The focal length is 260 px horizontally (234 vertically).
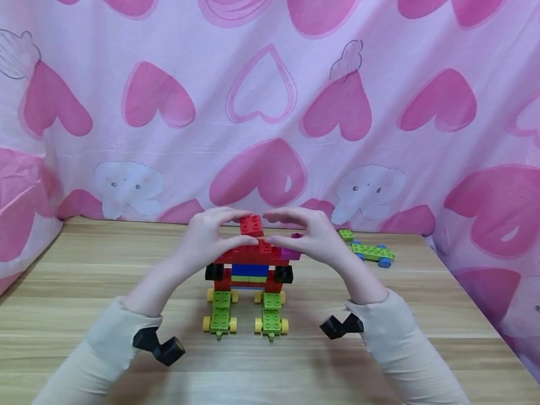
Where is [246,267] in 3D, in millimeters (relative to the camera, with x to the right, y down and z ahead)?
(-40, 124, 447)

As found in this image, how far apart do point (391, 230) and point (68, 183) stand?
2.842ft

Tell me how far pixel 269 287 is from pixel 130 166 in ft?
1.438

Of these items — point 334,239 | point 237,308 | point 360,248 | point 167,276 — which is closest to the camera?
point 167,276

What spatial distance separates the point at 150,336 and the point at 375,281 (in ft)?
0.960

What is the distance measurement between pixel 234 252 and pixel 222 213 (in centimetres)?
9.7

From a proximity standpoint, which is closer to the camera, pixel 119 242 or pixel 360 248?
pixel 119 242

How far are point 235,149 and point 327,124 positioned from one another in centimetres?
21.1

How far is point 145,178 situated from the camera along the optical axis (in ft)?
2.034

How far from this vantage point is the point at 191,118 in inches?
21.18

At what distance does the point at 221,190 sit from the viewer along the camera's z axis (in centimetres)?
65.8

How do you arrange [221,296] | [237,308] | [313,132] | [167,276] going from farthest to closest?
1. [313,132]
2. [237,308]
3. [221,296]
4. [167,276]

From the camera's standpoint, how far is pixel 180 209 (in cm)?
68.8

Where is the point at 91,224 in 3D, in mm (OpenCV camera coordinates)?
(-489, 68, 688)

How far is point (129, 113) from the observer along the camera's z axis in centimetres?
52.4

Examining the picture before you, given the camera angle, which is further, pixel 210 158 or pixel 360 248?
pixel 360 248

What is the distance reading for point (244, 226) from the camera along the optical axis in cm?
37.4

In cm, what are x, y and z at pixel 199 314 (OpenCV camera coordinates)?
(-14.0, 24.6, 51.0)

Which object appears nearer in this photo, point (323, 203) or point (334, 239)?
point (334, 239)

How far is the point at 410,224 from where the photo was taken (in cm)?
77.3

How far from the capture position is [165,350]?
308mm

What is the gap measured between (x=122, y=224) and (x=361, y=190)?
2.141ft

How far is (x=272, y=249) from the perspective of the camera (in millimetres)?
425
